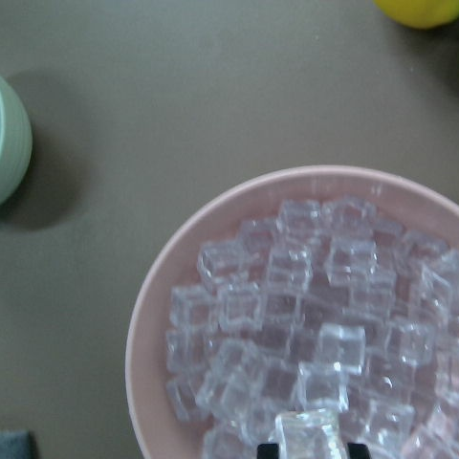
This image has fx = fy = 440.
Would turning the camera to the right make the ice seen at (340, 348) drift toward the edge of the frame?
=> No
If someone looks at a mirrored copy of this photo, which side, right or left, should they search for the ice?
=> Left
